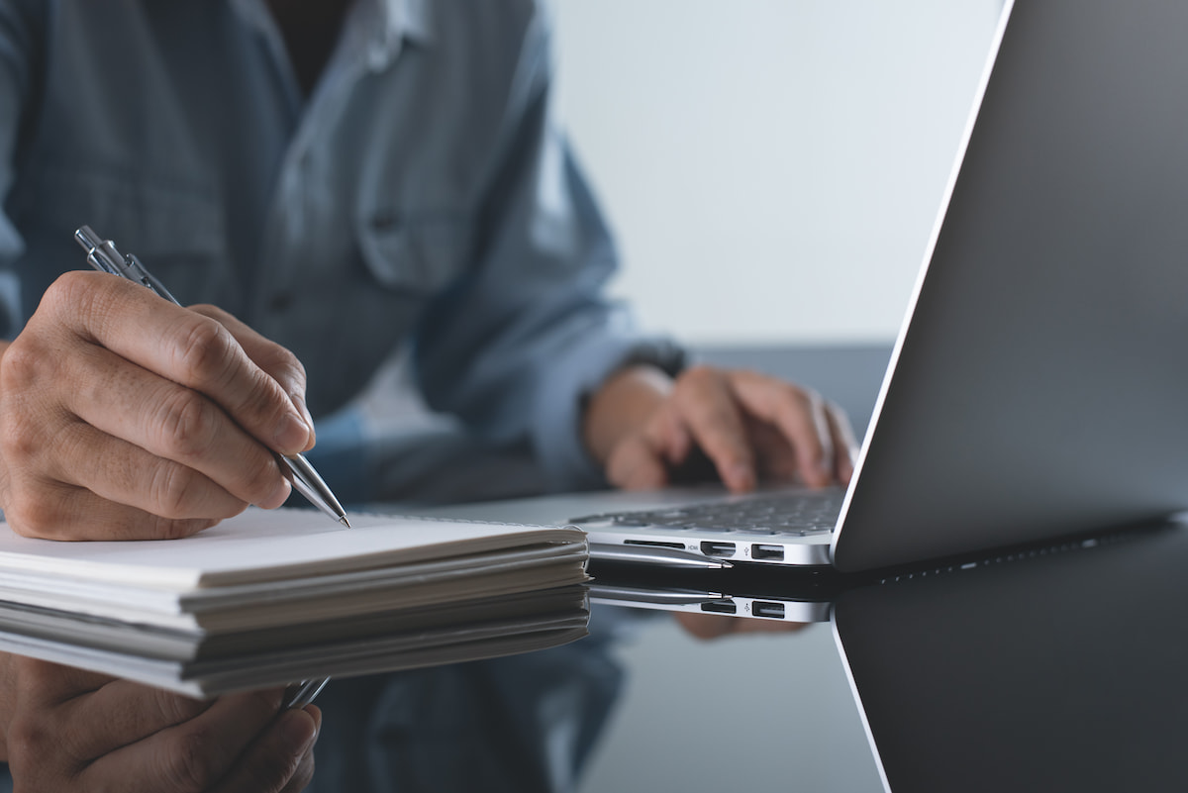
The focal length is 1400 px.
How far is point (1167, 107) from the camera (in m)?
0.45
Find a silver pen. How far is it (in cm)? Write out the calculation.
Location: (142, 275)
Endpoints: (84, 226), (348, 528)
Size in the image = sqrt((348 - 84)**2 + (528 - 226)**2) = 401 px
Actual size ~ 13.0 cm
Depth = focal length * actual size / size in the image = 1400 * 13.0 / 401 = 45.4 cm
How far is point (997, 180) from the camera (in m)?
0.41
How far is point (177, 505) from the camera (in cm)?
42.0
